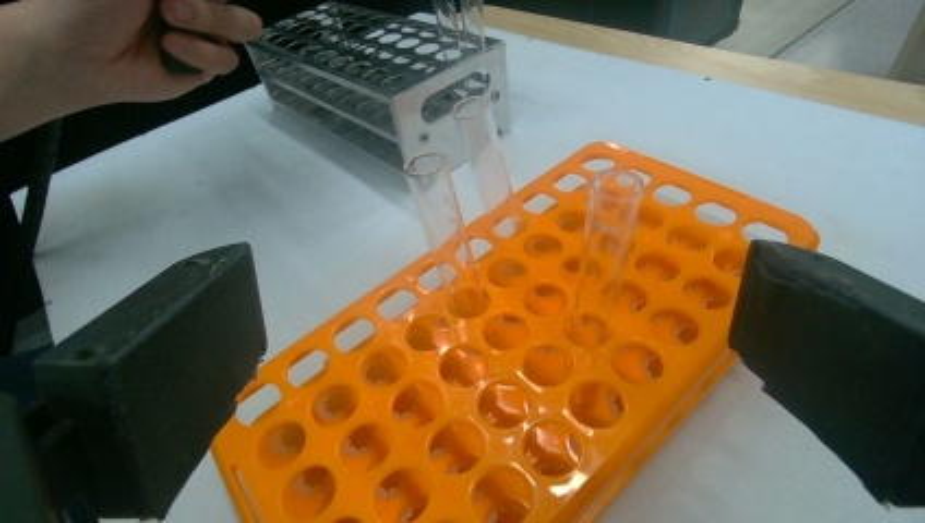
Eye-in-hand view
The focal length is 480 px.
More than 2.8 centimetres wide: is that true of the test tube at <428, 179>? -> No
